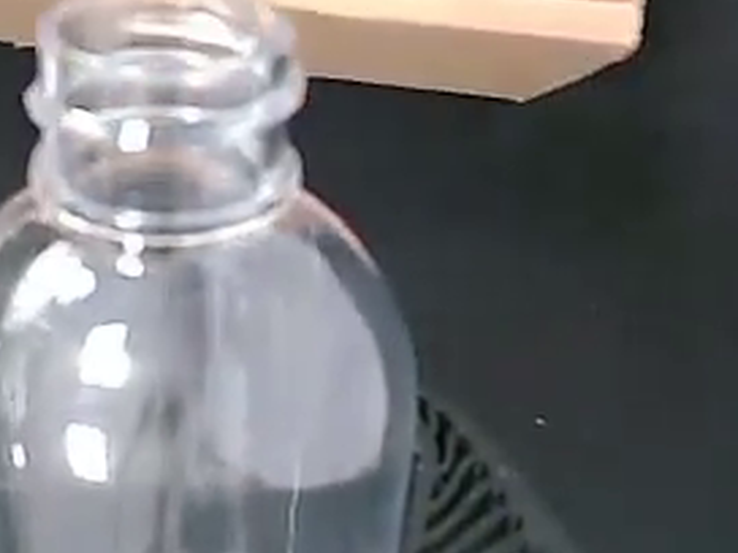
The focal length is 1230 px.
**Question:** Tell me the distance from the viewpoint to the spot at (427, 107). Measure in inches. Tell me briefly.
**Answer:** 9.9 in from the camera.

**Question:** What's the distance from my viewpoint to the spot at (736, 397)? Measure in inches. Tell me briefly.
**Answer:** The camera is 10.4 in from the spot at (736, 397).

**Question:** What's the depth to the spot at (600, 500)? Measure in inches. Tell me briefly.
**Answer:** Depth: 10.1 in.

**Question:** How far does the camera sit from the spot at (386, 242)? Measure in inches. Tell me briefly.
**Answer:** About 9.8 in.

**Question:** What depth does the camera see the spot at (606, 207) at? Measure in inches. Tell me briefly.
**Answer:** Around 10.2 in.

